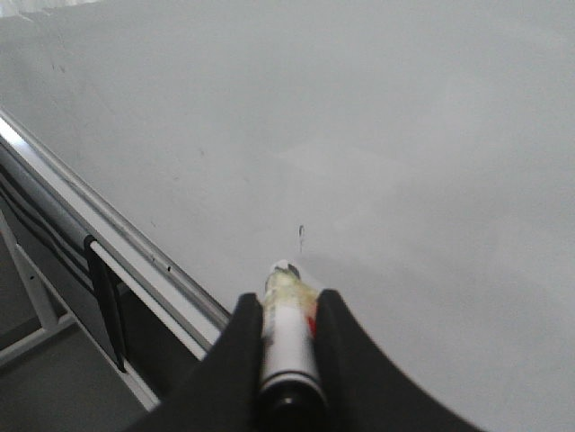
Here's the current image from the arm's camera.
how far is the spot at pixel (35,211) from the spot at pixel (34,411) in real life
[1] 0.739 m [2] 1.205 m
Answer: [1]
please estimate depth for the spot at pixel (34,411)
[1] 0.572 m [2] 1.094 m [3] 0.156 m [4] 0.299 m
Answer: [2]
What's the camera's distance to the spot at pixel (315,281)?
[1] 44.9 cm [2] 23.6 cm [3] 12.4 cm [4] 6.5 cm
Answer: [2]
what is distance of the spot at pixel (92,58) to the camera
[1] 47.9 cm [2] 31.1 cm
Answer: [2]
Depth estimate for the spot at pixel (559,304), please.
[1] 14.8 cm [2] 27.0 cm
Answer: [1]
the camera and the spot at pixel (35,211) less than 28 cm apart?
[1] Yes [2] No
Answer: [2]
